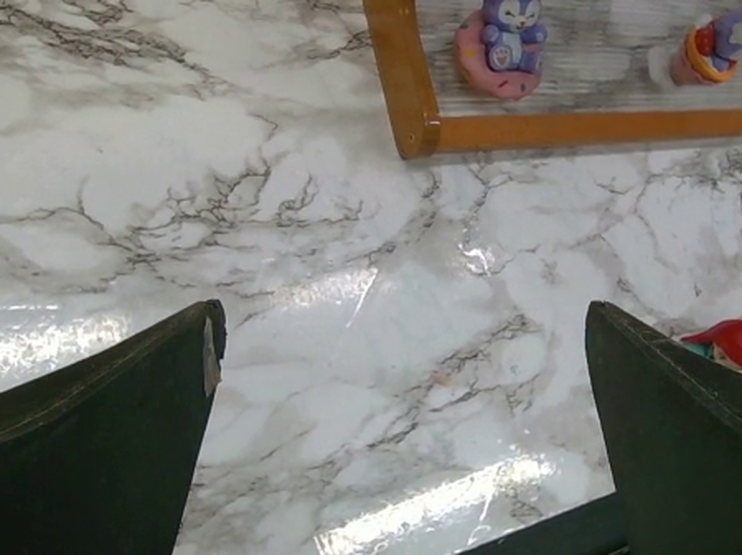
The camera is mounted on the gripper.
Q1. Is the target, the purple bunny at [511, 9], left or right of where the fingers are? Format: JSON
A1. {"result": "right"}

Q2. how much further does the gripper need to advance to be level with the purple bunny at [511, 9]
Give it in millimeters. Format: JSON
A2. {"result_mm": 267}

